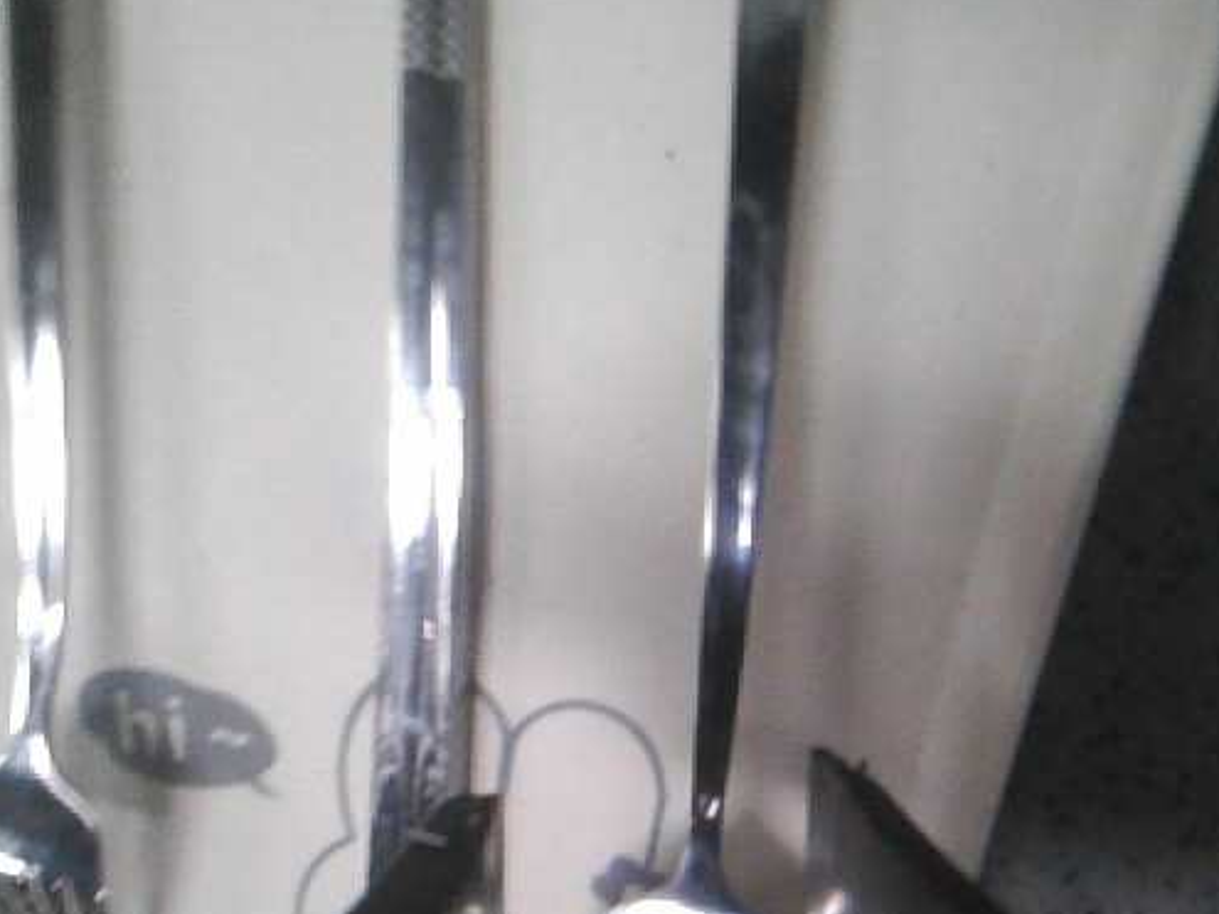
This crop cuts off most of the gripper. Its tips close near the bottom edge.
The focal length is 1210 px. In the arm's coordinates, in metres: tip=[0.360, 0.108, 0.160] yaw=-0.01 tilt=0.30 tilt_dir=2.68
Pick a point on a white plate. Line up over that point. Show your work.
White plate: pixel (1003, 134)
Spot straight below the gripper: (759, 710)
Offset right in the image: about 0.027 m
Offset up in the image: about 0.070 m
Image right, in the arm's axes = (cos(yaw), sin(yaw)) = (cos(-0.01), sin(-0.01)) = (1.000, -0.010)
Image up, in the arm's axes = (-sin(yaw), cos(yaw)) = (0.010, 1.000)
Move = offset right * image right + offset up * image up = 0.027 * (1.000, -0.010) + 0.070 * (0.010, 1.000) = (0.028, 0.070) m
New position = tip + move = (0.360, 0.108) + (0.028, 0.070) = (0.388, 0.178) m
Length of the move = sqrt(0.028^2 + 0.070^2) = 0.075 m
Already lined up (within 0.02 m)? 0.075 >= 0.02, so no
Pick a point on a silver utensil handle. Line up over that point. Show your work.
Silver utensil handle: pixel (434, 405)
Spot straight below the gripper: (759, 710)
Offset right in the image: about -0.042 m
Offset up in the image: about 0.041 m
Image right, in the arm's axes = (cos(yaw), sin(yaw)) = (cos(-0.01), sin(-0.01)) = (1.000, -0.010)
Image up, in the arm's axes = (-sin(yaw), cos(yaw)) = (0.010, 1.000)
Move = offset right * image right + offset up * image up = -0.042 * (1.000, -0.010) + 0.041 * (0.010, 1.000) = (-0.042, 0.041) m
New position = tip + move = (0.360, 0.108) + (-0.042, 0.041) = (0.318, 0.149) m
Length of the move = sqrt((-0.042)^2 + 0.041^2) = 0.059 m
Already lined up (within 0.02 m)? 0.059 >= 0.02, so no
